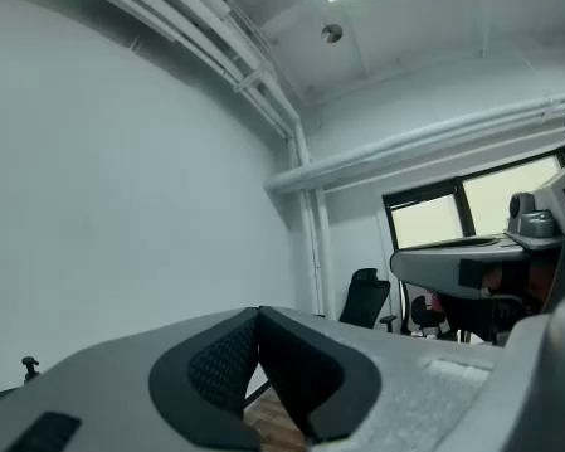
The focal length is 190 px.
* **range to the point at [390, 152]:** 152 cm.
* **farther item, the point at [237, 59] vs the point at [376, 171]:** The point at [376, 171].
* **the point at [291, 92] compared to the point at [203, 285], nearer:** The point at [203, 285].
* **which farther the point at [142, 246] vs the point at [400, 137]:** The point at [400, 137].
